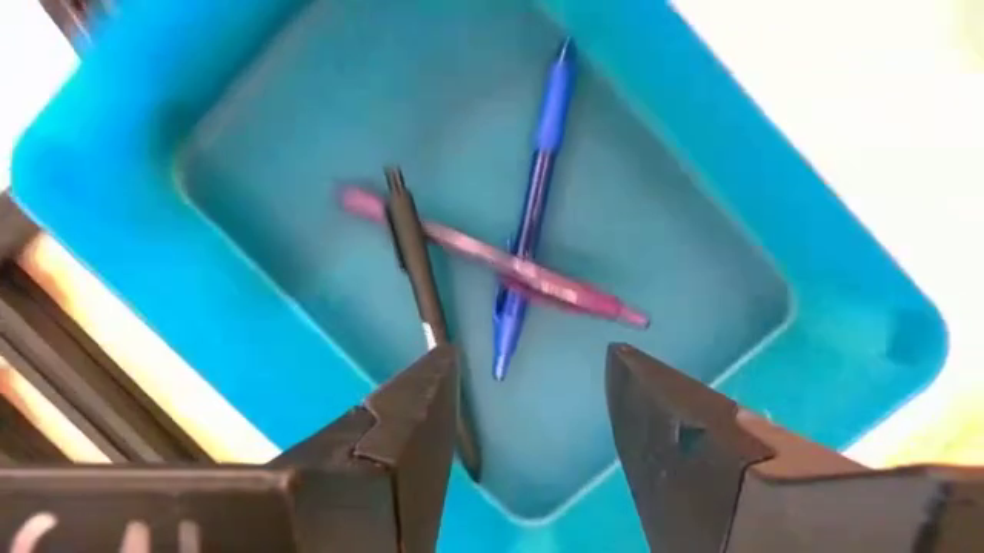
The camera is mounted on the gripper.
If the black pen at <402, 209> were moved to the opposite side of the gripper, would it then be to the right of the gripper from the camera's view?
Yes.
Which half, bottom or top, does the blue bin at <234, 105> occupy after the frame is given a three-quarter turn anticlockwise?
Top.
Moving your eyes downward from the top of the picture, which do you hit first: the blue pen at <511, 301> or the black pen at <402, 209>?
The black pen.
